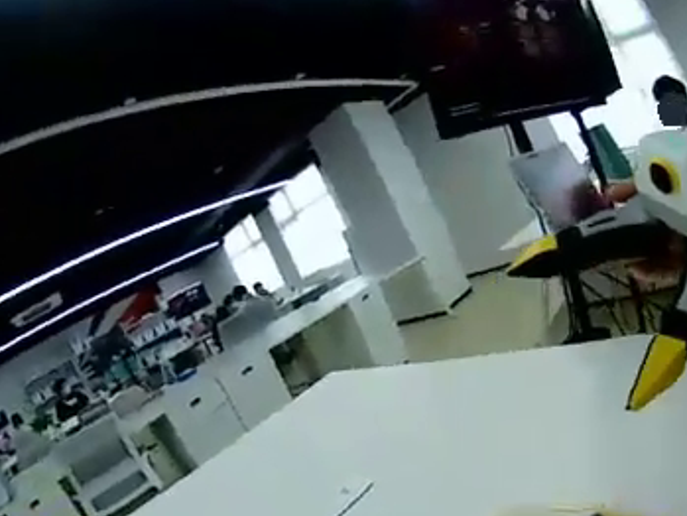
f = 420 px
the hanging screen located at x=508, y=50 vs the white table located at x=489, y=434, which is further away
hanging screen

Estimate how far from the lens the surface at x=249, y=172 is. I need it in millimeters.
5531

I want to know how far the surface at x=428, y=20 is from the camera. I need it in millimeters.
709

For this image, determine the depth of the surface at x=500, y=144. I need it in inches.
180.2

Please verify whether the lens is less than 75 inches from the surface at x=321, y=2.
No

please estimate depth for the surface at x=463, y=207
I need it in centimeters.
515.0

